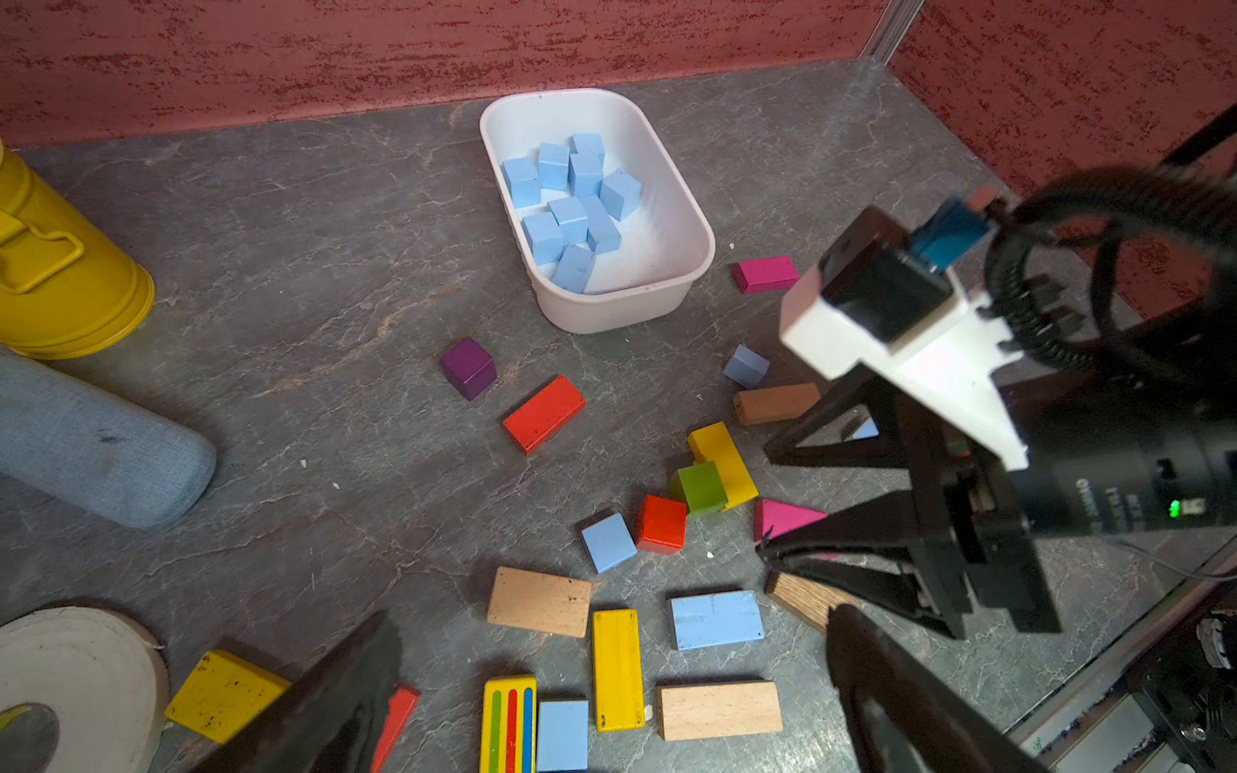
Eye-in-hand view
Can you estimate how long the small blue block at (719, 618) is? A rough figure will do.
0.06 m.
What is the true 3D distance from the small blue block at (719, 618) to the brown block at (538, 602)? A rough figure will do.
0.12 m.
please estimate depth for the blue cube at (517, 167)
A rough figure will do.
0.43 m.
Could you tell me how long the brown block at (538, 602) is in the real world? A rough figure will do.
0.06 m.
